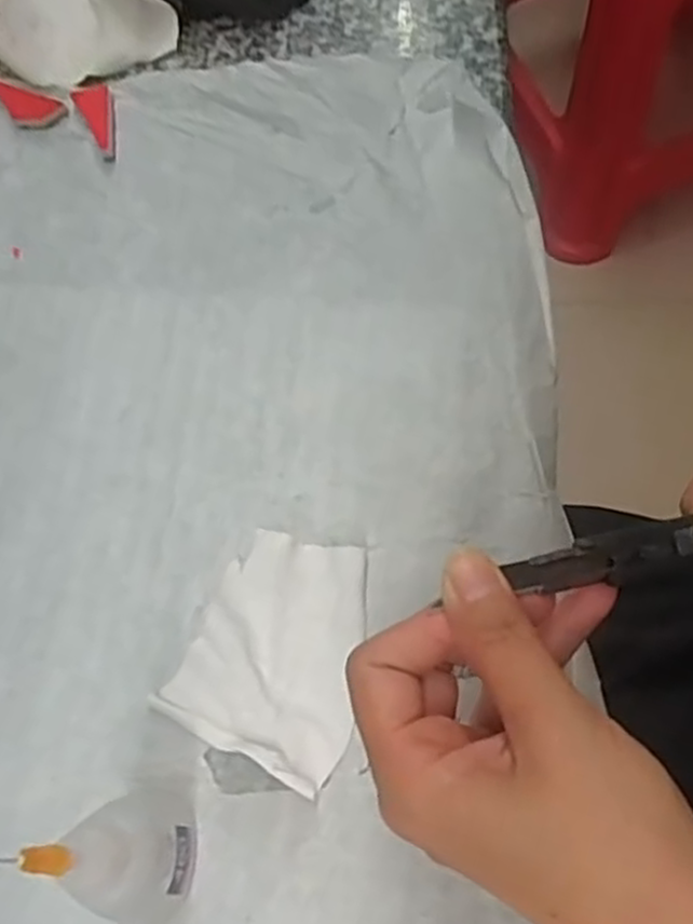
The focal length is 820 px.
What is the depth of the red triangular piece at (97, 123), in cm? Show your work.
Opposite edges: (81, 86), (113, 160)
Actual size ≈ 3.3 cm
Size in pixels = √((113 - 81)² + (160 - 86)²) = 81 px
Distance from the camera = focal length · actual size / size in pixels = 820 · 3.3 / 81 = 33.4 cm
